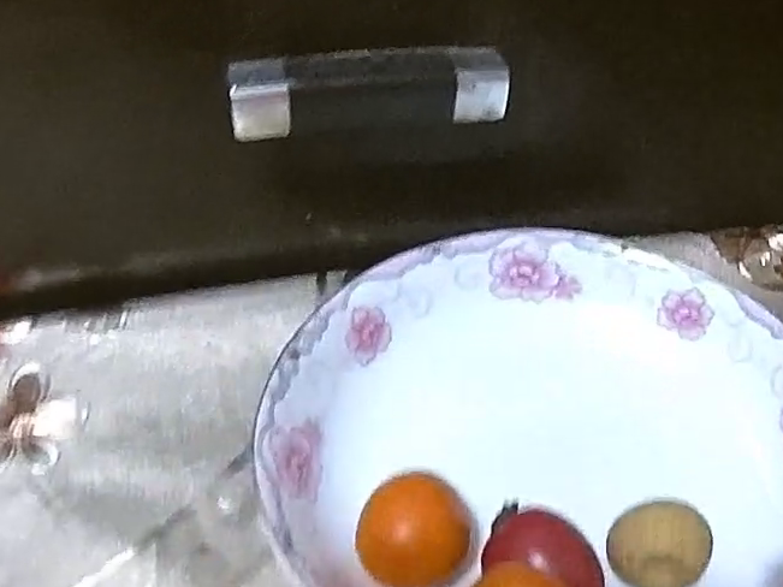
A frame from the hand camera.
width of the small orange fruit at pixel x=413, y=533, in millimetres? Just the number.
31
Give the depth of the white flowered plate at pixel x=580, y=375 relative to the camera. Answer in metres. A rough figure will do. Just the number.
0.30
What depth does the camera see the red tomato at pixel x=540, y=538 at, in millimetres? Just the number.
226
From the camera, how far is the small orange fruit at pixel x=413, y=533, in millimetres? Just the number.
231
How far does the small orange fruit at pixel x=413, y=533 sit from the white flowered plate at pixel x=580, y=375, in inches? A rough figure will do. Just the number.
4
